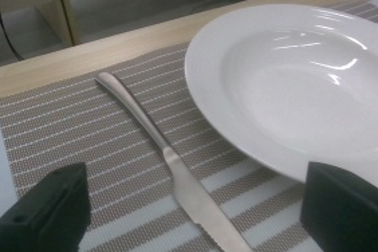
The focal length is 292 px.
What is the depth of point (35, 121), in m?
0.233
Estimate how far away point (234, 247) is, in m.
0.173
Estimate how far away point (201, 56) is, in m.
0.233
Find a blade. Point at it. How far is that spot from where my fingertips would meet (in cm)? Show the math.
Where the fingertips would meet: pixel (192, 180), depth ≈ 11.4 cm
Blade: pixel (198, 201), depth ≈ 19.2 cm
Ahead = object depth - fingertip depth = 19.2 - 11.4 = 7.8 cm
Right of the fingertips ≈ 1.1 cm
Down from the fingertips ≈ 1.9 cm
Straight-line distance = √(ahead² + right² + down²) = √(7.8² + 1.1² + 1.9²) = 8.1 cm
